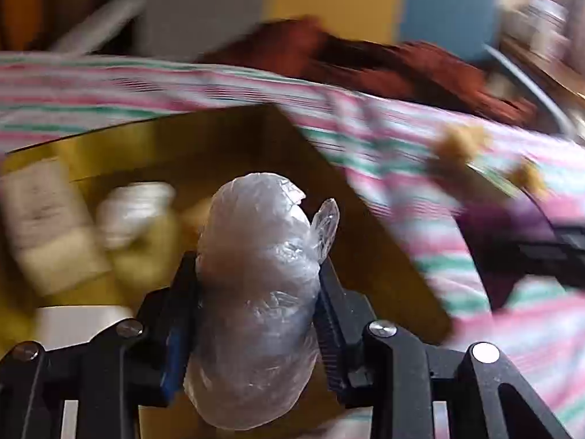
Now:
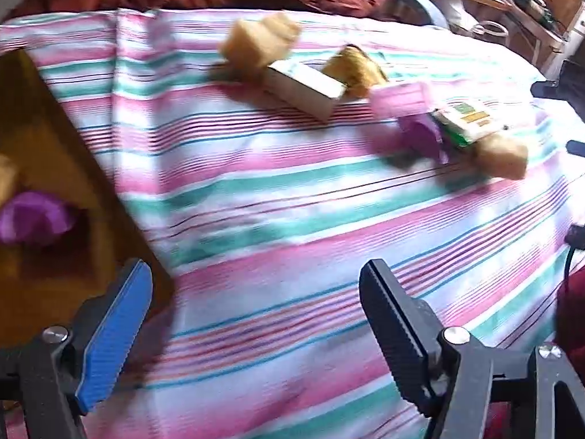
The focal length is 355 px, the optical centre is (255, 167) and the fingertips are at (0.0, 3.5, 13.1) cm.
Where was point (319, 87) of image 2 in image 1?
[506, 190]
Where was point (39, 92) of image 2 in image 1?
[288, 150]
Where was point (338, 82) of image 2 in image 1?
[515, 187]
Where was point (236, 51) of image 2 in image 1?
[445, 150]
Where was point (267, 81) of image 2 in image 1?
[467, 180]
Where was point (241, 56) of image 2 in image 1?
[449, 155]
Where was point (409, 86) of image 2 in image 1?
[564, 198]
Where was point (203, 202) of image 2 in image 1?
[436, 273]
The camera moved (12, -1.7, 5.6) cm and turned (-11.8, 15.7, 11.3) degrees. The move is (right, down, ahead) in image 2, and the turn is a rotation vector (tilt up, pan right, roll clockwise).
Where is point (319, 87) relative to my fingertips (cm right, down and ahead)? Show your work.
In image 1: (506, 190)
Lens distortion: too large to triangulate
Depth ~ 32.4 cm
Right of the camera ~ 6.1 cm
Down from the camera ~ -7.5 cm
From the fingertips = (right, down, depth) - fingertips = (6.1, -7.5, 32.4) - (0.0, 3.5, 13.1) = (6.1, -11.0, 19.3) cm
Would closing now pinch that exact spot? no
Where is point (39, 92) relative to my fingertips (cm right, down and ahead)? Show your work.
In image 1: (288, 150)
Lens distortion: too large to triangulate
Depth ~ 26.5 cm
Right of the camera ~ -18.9 cm
Down from the camera ~ -6.5 cm
From the fingertips = (right, down, depth) - fingertips = (-18.9, -6.5, 26.5) - (0.0, 3.5, 13.1) = (-18.9, -10.0, 13.4) cm
Would closing now pinch that exact spot? no
